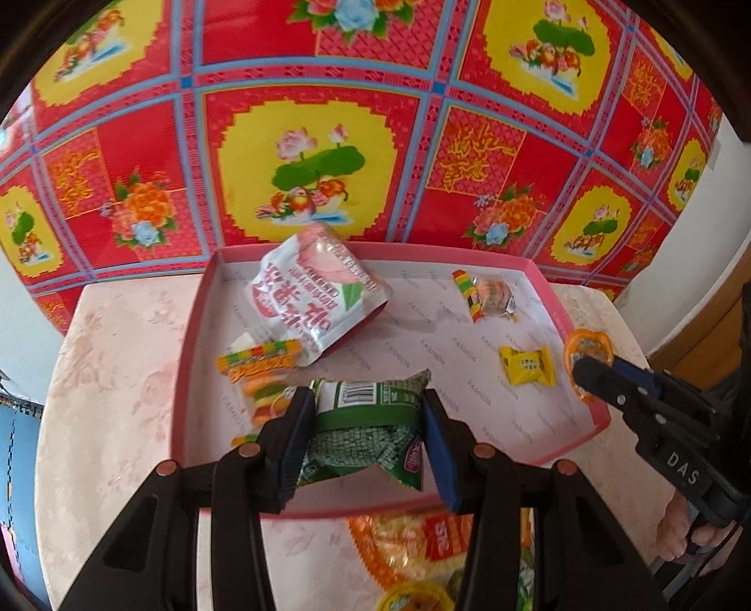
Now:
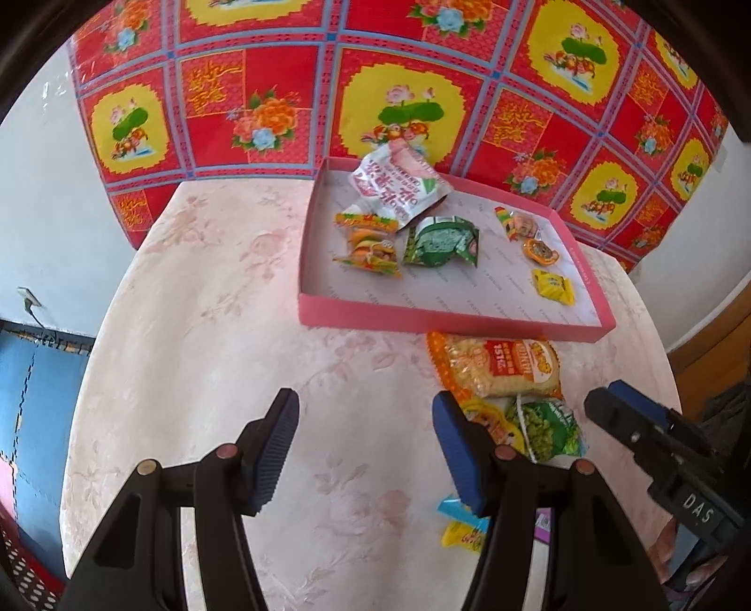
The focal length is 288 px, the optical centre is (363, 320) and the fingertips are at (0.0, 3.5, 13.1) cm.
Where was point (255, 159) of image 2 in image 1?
[146, 256]
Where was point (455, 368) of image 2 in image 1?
[383, 552]
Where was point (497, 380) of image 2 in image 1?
[436, 565]
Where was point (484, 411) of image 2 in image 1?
[419, 593]
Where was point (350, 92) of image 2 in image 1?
[226, 155]
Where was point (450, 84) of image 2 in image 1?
[368, 113]
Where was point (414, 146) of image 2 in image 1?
[329, 215]
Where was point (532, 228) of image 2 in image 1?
[502, 298]
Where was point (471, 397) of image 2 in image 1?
[405, 581]
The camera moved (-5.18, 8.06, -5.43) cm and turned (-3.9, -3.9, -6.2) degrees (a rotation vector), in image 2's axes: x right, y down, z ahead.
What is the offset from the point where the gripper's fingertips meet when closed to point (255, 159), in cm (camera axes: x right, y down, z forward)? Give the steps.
Same point in image 1: (146, 256)
Lens distortion: too large to triangulate
Depth ≈ 24.9 cm
Right of the camera ≈ -11.2 cm
Down from the camera ≈ -16.6 cm
Offset = (right, down, depth) - fingertips = (-11.2, -16.6, 24.9) - (0.0, 3.5, 13.1) = (-11.2, -20.1, 11.8) cm
Between the fingers? no
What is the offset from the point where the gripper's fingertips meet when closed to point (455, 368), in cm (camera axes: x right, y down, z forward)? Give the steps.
Same point in image 1: (383, 552)
Lens distortion: too large to triangulate
Depth ≈ 17.1 cm
Right of the camera ≈ 5.7 cm
Down from the camera ≈ 3.0 cm
Offset = (right, down, depth) - fingertips = (5.7, 3.0, 17.1) - (0.0, 3.5, 13.1) = (5.7, -0.5, 4.0) cm
Between the fingers? no
